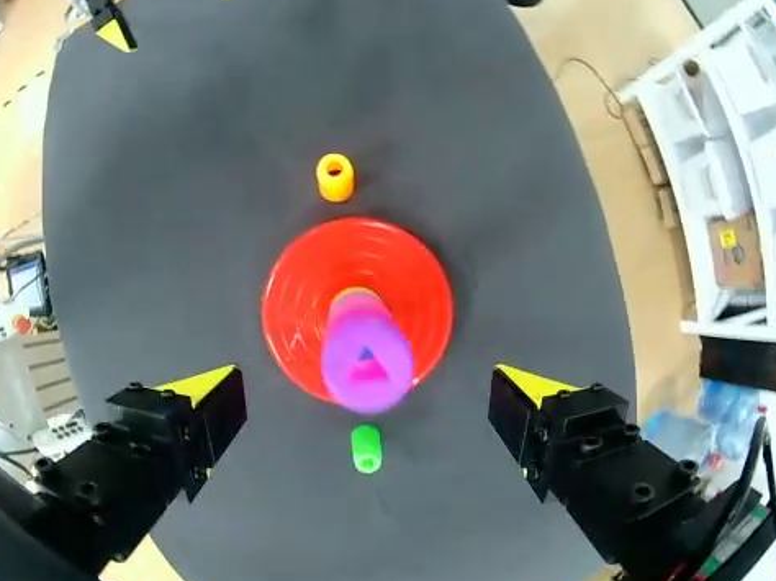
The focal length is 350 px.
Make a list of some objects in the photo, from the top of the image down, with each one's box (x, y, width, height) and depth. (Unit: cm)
- cardboard box: [624, 105, 31, 42]; 112.8 cm
- cardboard box: [640, 144, 30, 43]; 111.4 cm
- orange cylinder: [316, 152, 39, 51]; 28.2 cm
- cardboard box: [656, 187, 23, 42]; 109.8 cm
- red plate: [262, 218, 191, 183]; 29.4 cm
- green cylinder: [350, 424, 33, 51]; 27.6 cm

